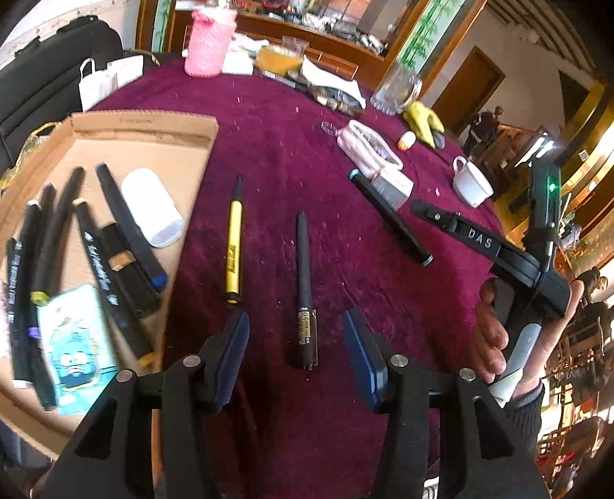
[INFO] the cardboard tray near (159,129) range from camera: 8 in
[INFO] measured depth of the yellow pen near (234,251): 7 in
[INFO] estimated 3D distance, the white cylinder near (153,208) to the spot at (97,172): 4 in
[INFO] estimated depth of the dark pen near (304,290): 7 in
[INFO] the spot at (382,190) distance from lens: 11 in
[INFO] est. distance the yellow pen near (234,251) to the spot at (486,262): 16 in
